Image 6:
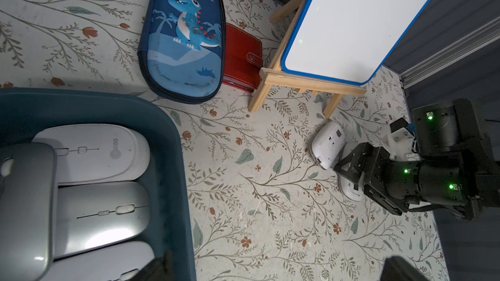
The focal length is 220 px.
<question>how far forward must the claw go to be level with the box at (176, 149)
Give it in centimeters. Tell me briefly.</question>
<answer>14.1 centimeters from the fingertips.</answer>
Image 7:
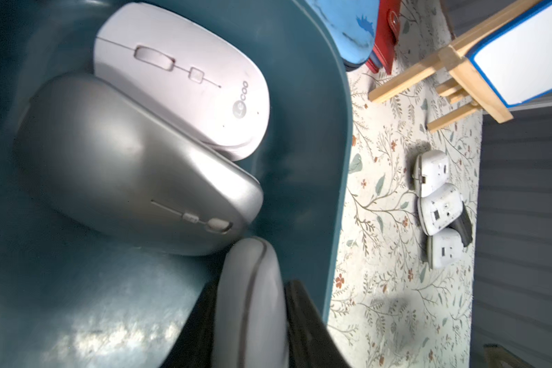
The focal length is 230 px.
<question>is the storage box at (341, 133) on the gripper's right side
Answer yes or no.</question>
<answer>yes</answer>
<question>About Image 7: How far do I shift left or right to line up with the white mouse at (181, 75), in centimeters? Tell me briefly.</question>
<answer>Around 3.2 centimeters to the left.</answer>
